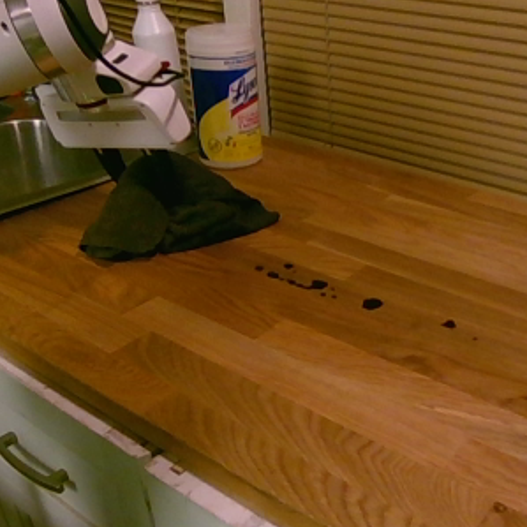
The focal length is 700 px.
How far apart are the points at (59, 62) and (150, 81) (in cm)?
12.3
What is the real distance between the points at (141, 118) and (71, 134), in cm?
12.9
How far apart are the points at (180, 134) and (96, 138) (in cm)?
12.5
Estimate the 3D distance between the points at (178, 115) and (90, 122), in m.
0.120
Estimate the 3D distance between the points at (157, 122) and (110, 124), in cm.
8.1
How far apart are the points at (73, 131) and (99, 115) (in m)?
0.060
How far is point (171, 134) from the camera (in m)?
0.804
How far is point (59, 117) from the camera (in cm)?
86.5
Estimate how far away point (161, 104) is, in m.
0.790
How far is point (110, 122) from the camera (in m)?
0.830
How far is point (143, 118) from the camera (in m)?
0.807
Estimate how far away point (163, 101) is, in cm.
79.2
